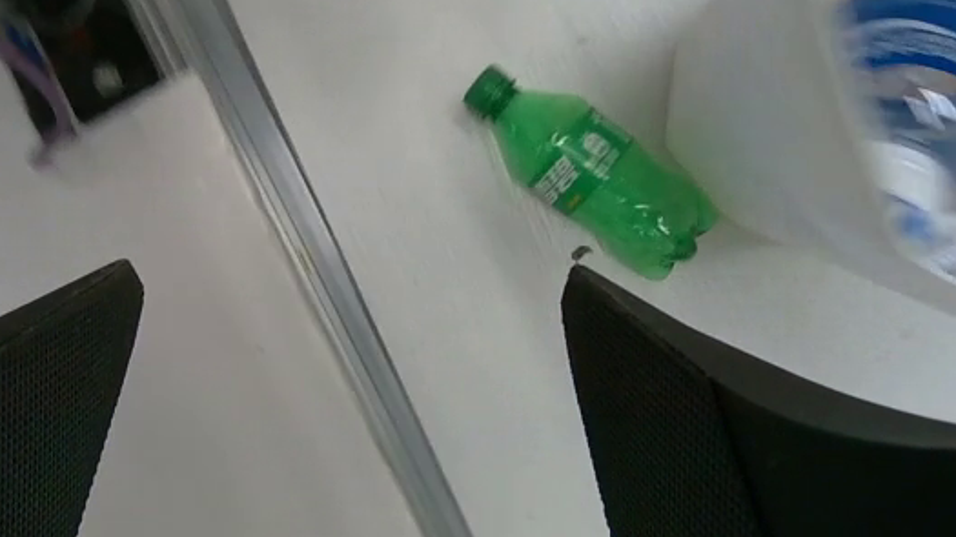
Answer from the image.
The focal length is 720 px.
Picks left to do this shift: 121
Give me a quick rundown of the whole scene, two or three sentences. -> A green plastic bottle with a green cap lies on a whitish surface, next to a large white object with blue markings at the right edge. A silver metal strip runs diagonally across the left half. Two black textured gripper fingers come in from the lower left and lower right.
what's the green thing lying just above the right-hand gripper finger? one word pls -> Bottle
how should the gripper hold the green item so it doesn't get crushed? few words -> Gently, across the middle of its body
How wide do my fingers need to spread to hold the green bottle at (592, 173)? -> 6.0 cm.
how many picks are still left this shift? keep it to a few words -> 121 picks left
